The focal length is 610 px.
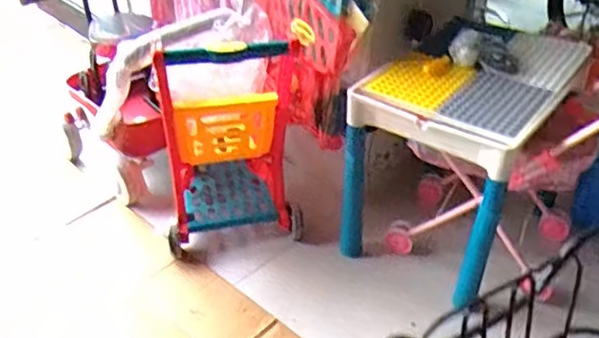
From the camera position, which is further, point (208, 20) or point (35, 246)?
point (35, 246)

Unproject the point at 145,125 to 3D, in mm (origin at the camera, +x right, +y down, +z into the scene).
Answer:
(-385, -108, 1528)

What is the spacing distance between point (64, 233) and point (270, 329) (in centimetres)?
71.3

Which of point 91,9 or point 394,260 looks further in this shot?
point 91,9

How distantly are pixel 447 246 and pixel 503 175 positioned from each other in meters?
0.341

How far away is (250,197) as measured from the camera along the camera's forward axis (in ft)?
4.781

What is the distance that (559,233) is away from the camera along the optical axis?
1371 mm

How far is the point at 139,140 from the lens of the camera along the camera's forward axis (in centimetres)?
154.0

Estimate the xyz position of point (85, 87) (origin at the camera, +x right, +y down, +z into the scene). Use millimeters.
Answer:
(-551, -209, 1578)

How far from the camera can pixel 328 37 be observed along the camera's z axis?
4.004ft

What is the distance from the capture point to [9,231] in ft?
4.832

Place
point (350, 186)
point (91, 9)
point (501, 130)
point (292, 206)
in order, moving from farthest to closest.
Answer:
point (91, 9) → point (292, 206) → point (350, 186) → point (501, 130)

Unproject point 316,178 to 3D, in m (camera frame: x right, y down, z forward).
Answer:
(0.042, 0.025, 1.535)

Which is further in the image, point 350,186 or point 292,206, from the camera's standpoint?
point 292,206

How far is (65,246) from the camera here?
5.328ft

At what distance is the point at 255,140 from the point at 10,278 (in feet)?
2.392

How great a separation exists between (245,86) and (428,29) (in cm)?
41.5

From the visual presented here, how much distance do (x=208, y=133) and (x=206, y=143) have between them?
0.075 feet

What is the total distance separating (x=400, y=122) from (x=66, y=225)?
0.945 m

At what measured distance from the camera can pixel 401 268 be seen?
1316 mm

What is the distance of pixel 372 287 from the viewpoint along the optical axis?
1275 mm

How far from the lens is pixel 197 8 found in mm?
1488

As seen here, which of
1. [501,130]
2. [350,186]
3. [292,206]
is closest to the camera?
[501,130]
